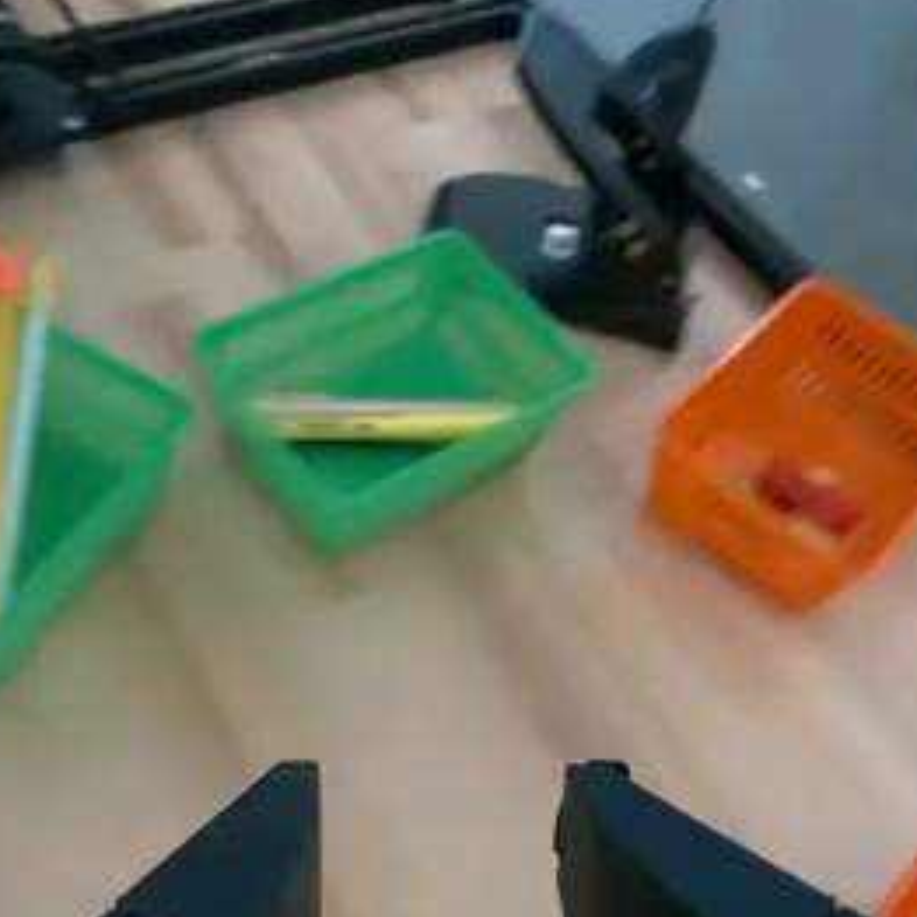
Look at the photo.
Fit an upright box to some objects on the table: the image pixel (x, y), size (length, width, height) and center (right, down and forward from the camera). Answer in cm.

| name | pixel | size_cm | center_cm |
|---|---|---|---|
| green plastic basket | [432, 316] | [16.5, 12.3, 4.9] | [-3.5, -2.4, 53.5] |

